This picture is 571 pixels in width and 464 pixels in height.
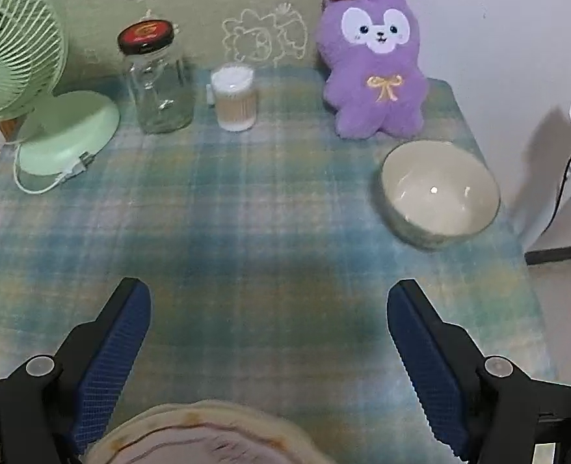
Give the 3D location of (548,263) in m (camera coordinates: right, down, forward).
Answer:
(0.919, 0.138, 1.187)

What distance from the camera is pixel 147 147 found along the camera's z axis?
0.50 metres

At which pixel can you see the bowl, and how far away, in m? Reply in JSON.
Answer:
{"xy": [438, 192], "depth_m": 0.410}

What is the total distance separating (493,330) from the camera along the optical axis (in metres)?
0.35

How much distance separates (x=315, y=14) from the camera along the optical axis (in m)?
0.51

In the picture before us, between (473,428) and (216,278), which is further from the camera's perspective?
(216,278)

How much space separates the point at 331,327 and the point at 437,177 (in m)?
0.19

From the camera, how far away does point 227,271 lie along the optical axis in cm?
39.3

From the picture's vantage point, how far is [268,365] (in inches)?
13.37

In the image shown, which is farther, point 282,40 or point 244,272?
point 282,40

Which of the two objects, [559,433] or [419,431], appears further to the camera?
[419,431]

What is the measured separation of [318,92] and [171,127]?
21.7 cm

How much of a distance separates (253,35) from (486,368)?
22.07 inches

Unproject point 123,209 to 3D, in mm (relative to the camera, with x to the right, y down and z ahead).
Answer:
(-187, -22, 438)

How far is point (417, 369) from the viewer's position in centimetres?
9.6

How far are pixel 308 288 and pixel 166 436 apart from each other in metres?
0.19

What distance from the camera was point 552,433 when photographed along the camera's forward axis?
0.220 ft

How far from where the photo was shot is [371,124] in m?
0.48
